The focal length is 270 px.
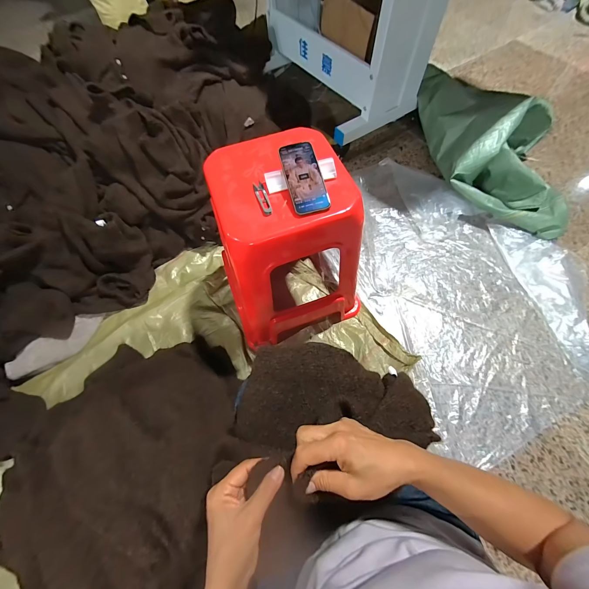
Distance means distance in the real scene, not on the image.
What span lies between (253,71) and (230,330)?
1.420m

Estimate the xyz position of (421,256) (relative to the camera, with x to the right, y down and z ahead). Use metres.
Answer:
(0.517, -0.155, 1.097)

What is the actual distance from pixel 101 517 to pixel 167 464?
14.5 cm

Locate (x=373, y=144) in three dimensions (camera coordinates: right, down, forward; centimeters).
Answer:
(41.2, -78.7, 141.2)

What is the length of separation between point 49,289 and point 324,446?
1.102m

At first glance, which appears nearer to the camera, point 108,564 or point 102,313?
point 108,564

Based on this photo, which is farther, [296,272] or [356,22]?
[356,22]

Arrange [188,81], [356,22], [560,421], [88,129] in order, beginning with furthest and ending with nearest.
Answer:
[356,22] > [188,81] > [88,129] > [560,421]

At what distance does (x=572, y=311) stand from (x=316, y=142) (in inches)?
42.06

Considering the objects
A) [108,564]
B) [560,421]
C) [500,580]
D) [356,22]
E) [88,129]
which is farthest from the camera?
[356,22]

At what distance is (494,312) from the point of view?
3.257 ft

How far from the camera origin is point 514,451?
804 mm

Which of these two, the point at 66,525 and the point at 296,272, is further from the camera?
the point at 296,272

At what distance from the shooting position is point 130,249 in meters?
0.982

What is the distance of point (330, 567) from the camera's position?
1.090 feet

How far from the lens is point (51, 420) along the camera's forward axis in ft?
2.455

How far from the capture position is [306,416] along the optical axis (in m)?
0.454

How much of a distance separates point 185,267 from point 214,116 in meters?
0.607

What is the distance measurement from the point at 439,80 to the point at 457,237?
2.696ft

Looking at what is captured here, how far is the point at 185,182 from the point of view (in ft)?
3.335

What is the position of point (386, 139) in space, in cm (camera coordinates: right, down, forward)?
(48.8, -82.0, 142.6)

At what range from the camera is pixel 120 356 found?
0.961 m

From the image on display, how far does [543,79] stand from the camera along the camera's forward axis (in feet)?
5.655
